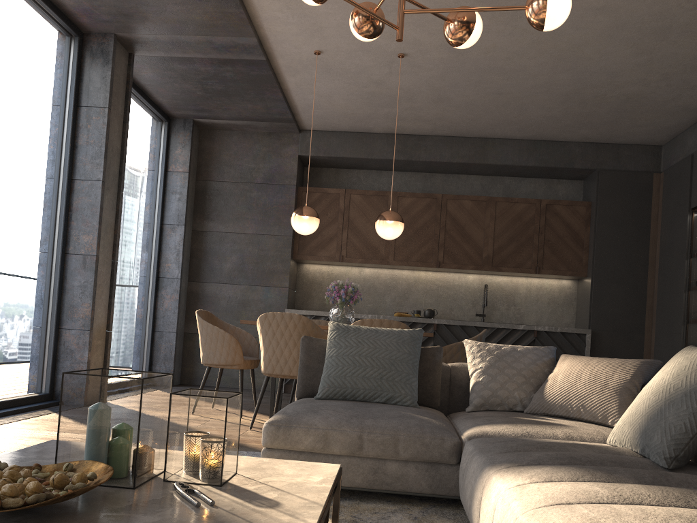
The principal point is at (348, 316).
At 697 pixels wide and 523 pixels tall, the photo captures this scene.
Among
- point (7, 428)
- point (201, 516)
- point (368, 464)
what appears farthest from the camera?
point (7, 428)

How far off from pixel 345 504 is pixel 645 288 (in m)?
5.40

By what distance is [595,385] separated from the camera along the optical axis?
284cm

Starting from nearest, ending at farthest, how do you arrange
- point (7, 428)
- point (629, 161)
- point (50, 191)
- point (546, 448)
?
point (546, 448)
point (7, 428)
point (50, 191)
point (629, 161)

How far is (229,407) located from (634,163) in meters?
6.56

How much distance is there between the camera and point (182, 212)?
673 cm

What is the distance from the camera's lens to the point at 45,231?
4.60 meters

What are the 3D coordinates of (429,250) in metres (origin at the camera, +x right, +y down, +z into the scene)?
(0.94, -0.76, 6.99)

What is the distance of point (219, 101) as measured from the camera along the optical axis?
6.18m

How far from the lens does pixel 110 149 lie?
498 centimetres

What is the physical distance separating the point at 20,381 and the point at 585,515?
4277 mm

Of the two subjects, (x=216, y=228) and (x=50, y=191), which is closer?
(x=50, y=191)

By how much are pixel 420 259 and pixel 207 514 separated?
5937 millimetres

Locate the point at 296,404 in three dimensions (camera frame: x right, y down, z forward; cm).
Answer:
(-25, 42, 285)

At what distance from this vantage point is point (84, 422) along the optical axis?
1.42 m

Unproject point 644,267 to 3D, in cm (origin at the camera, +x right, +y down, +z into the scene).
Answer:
(327, -54, 664)

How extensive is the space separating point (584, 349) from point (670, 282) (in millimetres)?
1099

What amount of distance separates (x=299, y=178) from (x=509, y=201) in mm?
2475

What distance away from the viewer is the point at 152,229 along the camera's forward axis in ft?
21.6

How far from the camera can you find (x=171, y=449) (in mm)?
1499

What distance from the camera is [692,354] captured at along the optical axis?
6.86 ft

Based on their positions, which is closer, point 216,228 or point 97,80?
point 97,80
